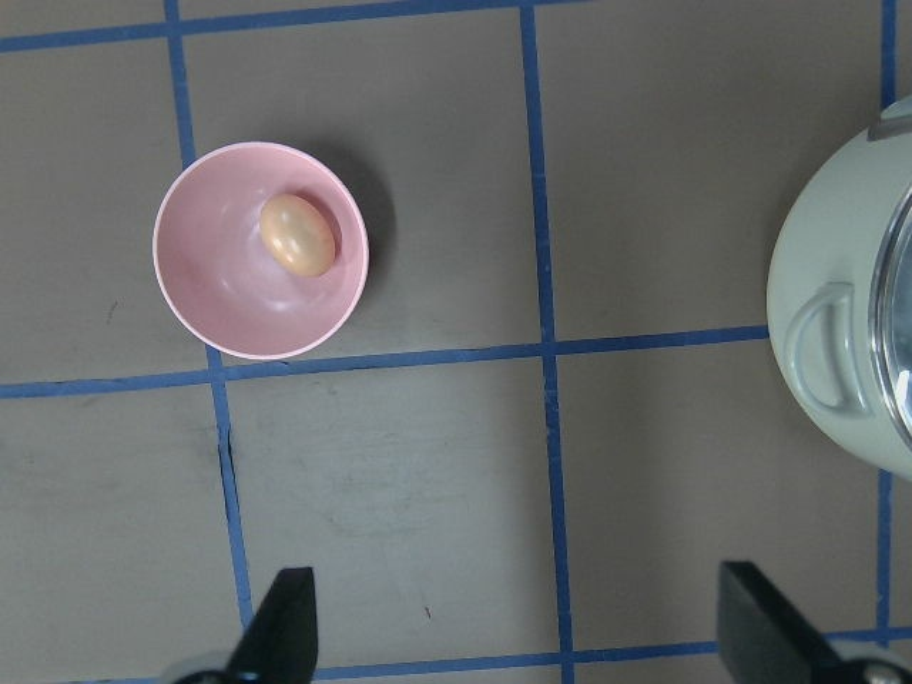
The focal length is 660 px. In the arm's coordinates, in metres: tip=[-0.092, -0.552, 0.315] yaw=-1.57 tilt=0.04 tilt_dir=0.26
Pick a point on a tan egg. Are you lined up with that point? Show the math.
Tan egg: at (295, 234)
Spot straight below the gripper: (484, 389)
Gap right in the image ~ -0.121 m
Gap up in the image ~ 0.109 m
Image right, in the arm's axes = (cos(yaw), sin(yaw)) = (cos(-1.57), sin(-1.57)) = (0.001, -1.000)
Image up, in the arm's axes = (-sin(yaw), cos(yaw)) = (1.000, 0.001)
Move = gap right * image right + gap up * image up = -0.121 * (0.001, -1.000) + 0.109 * (1.000, 0.001) = (0.109, 0.121) m
New position = tip + move = (-0.092, -0.552) + (0.109, 0.121) = (0.017, -0.431) m
Distance to move = sqrt(0.109**2 + 0.121**2) = 0.163 m
Lined up (within 0.02 m)? 0.163 >= 0.02, so no
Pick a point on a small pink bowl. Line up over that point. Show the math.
Small pink bowl: at (225, 288)
Spot straight below the gripper: (484, 389)
Gap right in the image ~ -0.177 m
Gap up in the image ~ 0.076 m
Image right, in the arm's axes = (cos(yaw), sin(yaw)) = (cos(-1.57), sin(-1.57)) = (0.001, -1.000)
Image up, in the arm's axes = (-sin(yaw), cos(yaw)) = (1.000, 0.001)
Move = gap right * image right + gap up * image up = -0.177 * (0.001, -1.000) + 0.076 * (1.000, 0.001) = (0.076, 0.177) m
New position = tip + move = (-0.092, -0.552) + (0.076, 0.177) = (-0.016, -0.375) m
Distance to move = sqrt(0.076**2 + 0.177**2) = 0.193 m
Lined up before the move (within 0.02 m)? 0.193 >= 0.02, so no
